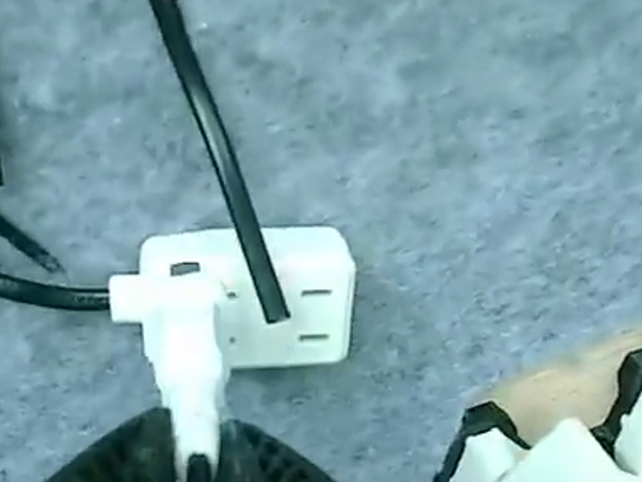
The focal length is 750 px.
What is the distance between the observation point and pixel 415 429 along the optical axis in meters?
0.214

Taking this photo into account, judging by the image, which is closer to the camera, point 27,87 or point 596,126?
point 27,87

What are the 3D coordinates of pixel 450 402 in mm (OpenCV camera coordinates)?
(36, 45, 213)

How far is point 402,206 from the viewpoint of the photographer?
0.613 ft

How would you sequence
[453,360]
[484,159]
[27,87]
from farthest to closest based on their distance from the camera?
[453,360] > [484,159] > [27,87]

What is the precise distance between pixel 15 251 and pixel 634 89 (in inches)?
5.90

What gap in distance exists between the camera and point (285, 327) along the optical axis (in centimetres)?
17.5

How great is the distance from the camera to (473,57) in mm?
176

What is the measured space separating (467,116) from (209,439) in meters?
0.099

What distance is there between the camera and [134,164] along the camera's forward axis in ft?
0.563

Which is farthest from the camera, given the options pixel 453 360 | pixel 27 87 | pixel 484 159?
pixel 453 360

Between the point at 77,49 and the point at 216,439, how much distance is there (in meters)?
0.088

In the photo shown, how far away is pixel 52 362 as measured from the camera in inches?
7.37

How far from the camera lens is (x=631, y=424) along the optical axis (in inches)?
8.55

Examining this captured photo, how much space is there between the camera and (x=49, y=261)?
176 millimetres

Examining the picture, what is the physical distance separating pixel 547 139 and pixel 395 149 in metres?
0.037

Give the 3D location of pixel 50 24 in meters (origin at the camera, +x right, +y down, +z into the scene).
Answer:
(-0.056, -0.045, 0.157)

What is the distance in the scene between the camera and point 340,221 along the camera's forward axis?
185 mm

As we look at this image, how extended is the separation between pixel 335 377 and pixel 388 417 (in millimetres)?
21

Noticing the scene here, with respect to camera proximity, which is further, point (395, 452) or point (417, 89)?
point (395, 452)

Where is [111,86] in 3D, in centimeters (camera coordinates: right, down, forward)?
(-4.6, -3.4, 16.4)

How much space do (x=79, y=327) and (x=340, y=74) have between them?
88mm
